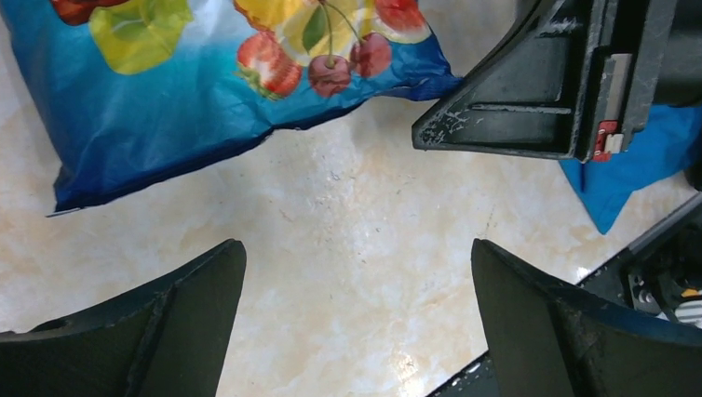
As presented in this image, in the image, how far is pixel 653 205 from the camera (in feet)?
1.304

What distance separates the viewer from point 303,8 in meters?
0.176

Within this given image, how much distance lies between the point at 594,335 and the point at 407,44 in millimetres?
158

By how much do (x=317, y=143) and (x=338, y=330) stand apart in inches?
4.71

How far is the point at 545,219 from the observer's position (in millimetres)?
332

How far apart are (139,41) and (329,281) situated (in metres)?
0.164

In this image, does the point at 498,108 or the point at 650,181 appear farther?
the point at 650,181

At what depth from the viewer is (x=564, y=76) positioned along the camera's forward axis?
192 millimetres

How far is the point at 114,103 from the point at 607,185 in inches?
14.57

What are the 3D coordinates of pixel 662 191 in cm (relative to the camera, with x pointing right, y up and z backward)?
(32.0, 0.7, -40.3)

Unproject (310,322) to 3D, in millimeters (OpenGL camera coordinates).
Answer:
(-25, -77, -250)

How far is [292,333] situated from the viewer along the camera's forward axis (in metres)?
0.246

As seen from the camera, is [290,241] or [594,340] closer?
[594,340]

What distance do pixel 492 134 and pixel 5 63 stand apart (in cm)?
23.0

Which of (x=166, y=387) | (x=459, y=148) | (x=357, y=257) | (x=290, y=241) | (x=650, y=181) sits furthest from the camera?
(x=650, y=181)

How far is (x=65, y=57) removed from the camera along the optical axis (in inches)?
5.95

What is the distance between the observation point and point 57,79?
15.1 cm

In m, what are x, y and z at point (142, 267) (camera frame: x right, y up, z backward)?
(-0.107, -0.035, -0.207)

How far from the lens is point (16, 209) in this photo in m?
0.183

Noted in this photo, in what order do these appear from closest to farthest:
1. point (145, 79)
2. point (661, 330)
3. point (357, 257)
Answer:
point (661, 330) → point (145, 79) → point (357, 257)

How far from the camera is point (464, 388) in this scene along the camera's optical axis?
0.307 meters

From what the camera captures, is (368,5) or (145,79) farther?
(368,5)

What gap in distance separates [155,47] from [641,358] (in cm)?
17.7
